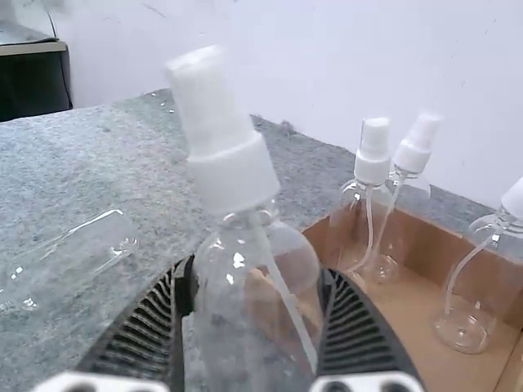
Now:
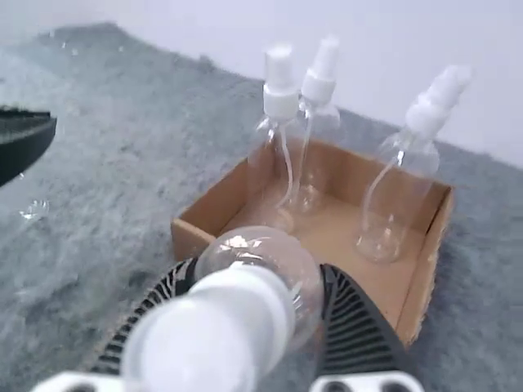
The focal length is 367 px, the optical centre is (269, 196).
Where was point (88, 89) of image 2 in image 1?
[181, 143]
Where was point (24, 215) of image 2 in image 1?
[114, 251]
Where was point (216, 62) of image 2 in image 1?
[296, 127]
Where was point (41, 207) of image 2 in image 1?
[131, 243]
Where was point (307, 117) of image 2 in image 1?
[395, 185]
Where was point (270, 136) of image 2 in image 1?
[357, 200]
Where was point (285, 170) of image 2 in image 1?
[366, 235]
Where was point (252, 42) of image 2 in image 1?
[334, 111]
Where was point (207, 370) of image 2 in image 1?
out of view
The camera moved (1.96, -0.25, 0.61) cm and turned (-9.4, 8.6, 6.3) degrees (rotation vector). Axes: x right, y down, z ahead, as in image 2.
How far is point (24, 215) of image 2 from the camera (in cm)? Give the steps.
Same point in image 1: (114, 251)
Lens distortion: small
Without the rotation = (114, 251) rotated by (9.4, -8.6, -6.3) degrees = (52, 213)
Parallax in x = 52 - 24 = 28 px
Pixels from centre = 52 - 269 = -217 px
Depth = (focal length × move right - pixels from centre × move ahead) / parallax = (367 × 1.96 - (-217) × 0.61) / 28 = (719.32 - (-132.37)) / 28 = 851.69 / 28 = 30.4 cm
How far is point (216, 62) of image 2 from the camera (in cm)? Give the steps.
Same point in image 1: (296, 127)
Lens distortion: small
Without the rotation = (296, 127) rotated by (9.4, -8.6, -6.3) degrees = (229, 62)
Parallax in x = 229 - 216 = 13 px
Pixels from centre = 229 - 269 = -40 px
Depth = (focal length × move right - pixels from centre × move ahead) / parallax = (367 × 1.96 - (-40) × 0.61) / 13 = (719.32 - (-24.4)) / 13 = 743.72 / 13 = 57.2 cm
